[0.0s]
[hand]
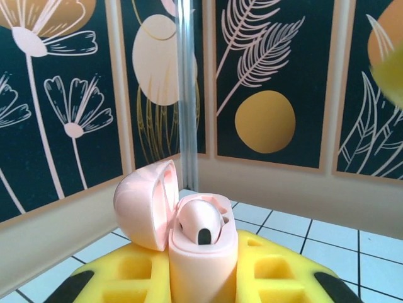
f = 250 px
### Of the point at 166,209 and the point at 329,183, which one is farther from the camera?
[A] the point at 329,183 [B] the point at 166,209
A

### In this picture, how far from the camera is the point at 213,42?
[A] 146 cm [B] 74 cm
B

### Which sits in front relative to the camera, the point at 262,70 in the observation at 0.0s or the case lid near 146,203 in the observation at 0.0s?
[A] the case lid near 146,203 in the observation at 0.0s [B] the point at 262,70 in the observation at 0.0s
A

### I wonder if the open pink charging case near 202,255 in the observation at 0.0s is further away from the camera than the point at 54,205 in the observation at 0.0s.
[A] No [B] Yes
A

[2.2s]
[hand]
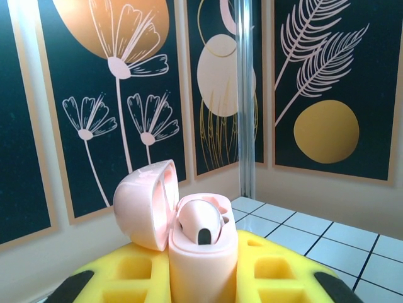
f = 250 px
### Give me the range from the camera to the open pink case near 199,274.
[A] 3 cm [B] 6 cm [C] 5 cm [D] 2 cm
B

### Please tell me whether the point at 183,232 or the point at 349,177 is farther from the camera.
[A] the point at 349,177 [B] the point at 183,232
A

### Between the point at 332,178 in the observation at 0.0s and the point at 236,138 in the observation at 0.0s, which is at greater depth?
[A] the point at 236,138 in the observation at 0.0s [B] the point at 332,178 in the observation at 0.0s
A

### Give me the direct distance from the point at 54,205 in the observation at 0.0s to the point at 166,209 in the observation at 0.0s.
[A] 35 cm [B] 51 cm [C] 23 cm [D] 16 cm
B

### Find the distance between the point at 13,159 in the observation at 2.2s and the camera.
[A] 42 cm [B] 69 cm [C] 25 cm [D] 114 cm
A

